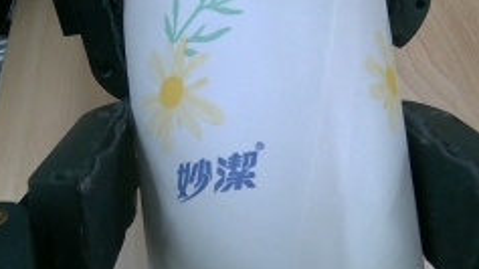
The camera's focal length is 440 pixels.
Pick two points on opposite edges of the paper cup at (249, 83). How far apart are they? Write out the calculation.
Physical size: about 4.8 cm
Edge pixels: (131, 98), (392, 66)
Apparent size = sqrt((392 - 131)^2 + (98 - 66)^2) = 263 px
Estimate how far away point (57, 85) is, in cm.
27.1
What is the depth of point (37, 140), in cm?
24.9
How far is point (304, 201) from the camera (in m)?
0.069
